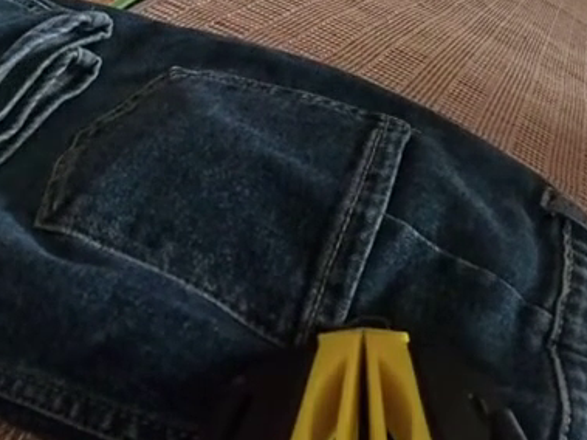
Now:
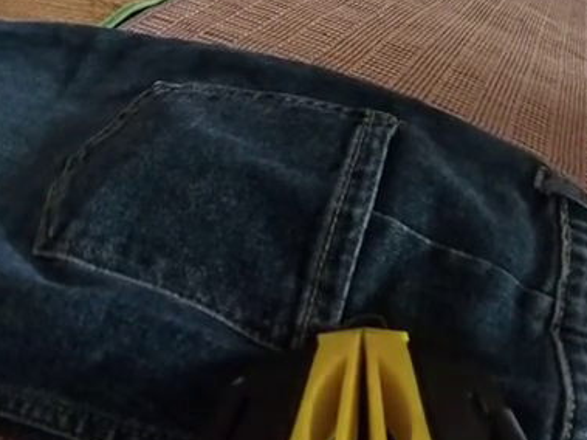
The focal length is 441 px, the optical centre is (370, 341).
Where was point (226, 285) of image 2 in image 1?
[234, 275]
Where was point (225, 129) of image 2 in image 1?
[239, 119]
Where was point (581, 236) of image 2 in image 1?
[582, 257]
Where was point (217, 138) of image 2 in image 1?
[231, 127]
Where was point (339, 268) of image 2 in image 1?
[348, 268]
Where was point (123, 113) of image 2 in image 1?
[132, 94]
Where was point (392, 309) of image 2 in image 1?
[396, 311]
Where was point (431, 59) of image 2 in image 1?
[437, 69]
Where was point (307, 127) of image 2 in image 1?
[323, 126]
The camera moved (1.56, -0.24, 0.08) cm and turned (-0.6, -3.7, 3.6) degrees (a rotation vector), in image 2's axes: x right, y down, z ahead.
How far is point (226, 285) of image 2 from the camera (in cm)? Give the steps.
In image 1: (234, 275)
Lens distortion: small
Without the rotation = (234, 275) rotated by (0.6, 3.7, -3.6) degrees = (260, 279)
Shift in x = 260 − 226 = 34 px
Pixels from centre = 260 − 370 = -110 px
Depth = (focal length × move right − pixels from centre × move ahead) ÷ shift = (441 × 1.56 − (-110) × 0.08) ÷ 34 = (687.96 − (-8.8)) ÷ 34 = 696.76 ÷ 34 = 20.5 cm
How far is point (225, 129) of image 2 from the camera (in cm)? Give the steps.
In image 1: (239, 119)
Lens distortion: too large to triangulate
Depth by eye ≈ 23.2 cm
